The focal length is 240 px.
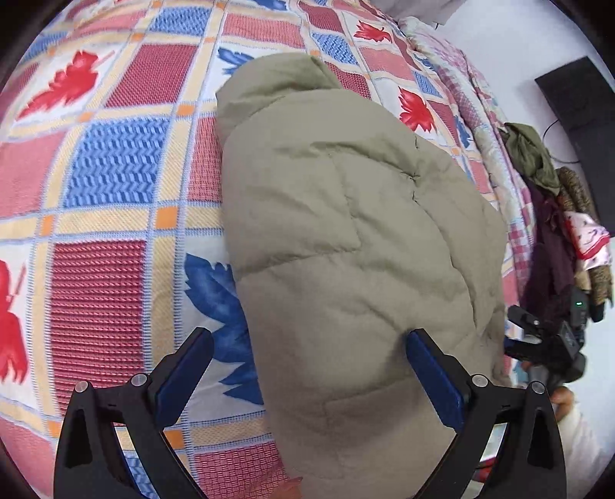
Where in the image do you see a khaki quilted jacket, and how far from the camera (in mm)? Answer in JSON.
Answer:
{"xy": [346, 238], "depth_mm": 106}

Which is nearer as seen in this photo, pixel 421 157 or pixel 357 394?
pixel 357 394

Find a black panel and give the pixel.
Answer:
(577, 100)

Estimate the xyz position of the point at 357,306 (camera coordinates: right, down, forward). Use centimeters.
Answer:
(2.1, 1.9, 10.3)

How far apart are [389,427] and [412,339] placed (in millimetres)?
52

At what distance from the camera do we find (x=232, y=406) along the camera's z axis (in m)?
0.152

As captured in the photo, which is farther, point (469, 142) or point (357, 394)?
point (469, 142)

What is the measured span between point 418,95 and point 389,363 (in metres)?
0.518

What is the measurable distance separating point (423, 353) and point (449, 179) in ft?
0.430

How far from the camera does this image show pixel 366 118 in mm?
127

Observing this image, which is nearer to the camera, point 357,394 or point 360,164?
point 357,394

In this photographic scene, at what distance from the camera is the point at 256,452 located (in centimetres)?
14.6

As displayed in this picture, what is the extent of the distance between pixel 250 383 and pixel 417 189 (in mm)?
186

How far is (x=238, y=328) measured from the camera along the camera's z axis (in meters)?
0.172

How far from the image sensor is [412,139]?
0.142 m

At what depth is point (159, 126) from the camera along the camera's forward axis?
168 millimetres

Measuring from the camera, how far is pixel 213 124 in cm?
19.2

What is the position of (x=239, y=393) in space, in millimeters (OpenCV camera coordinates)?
(-54, 101, 158)

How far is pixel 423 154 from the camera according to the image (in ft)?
0.469
